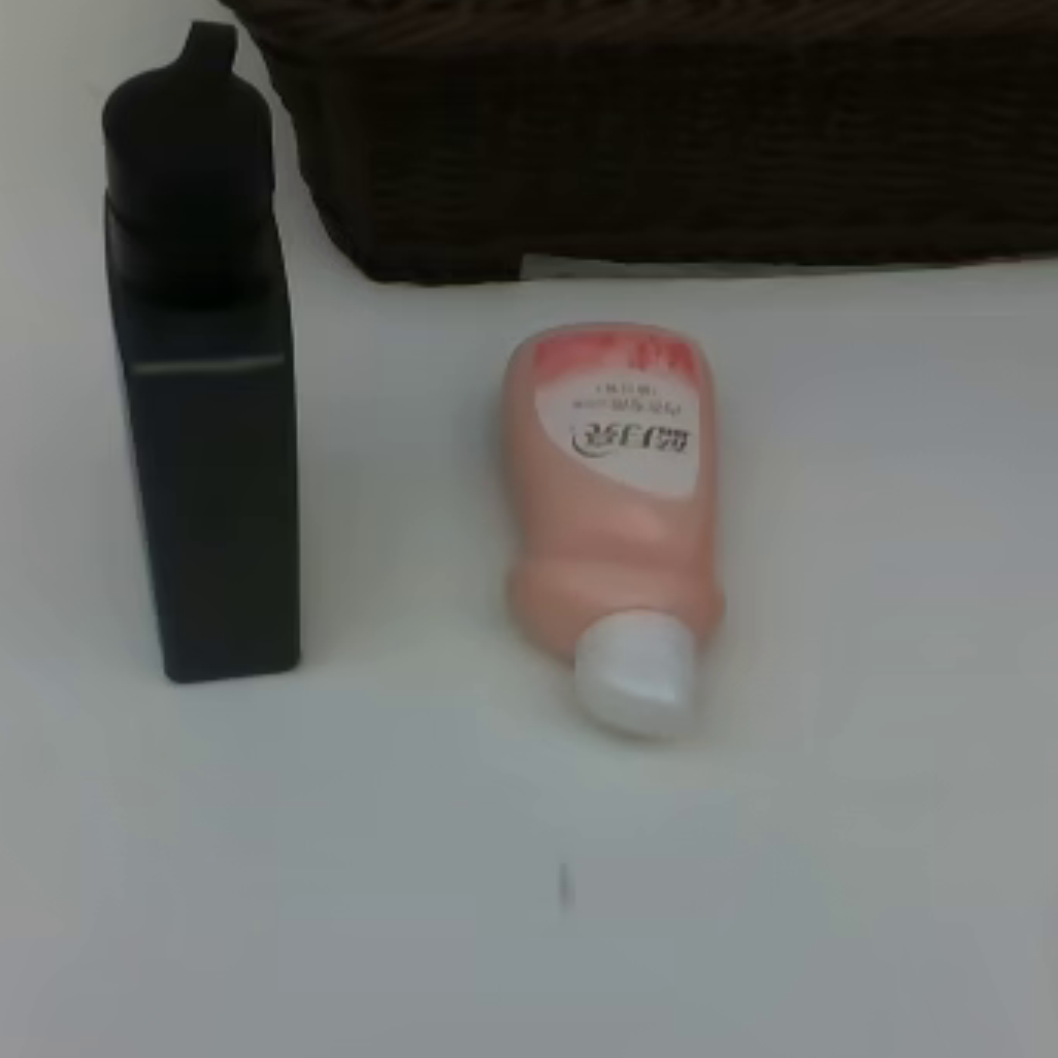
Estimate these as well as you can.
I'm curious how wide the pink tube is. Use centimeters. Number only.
4.8
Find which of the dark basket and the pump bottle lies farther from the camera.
dark basket
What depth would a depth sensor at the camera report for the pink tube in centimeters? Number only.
44.7
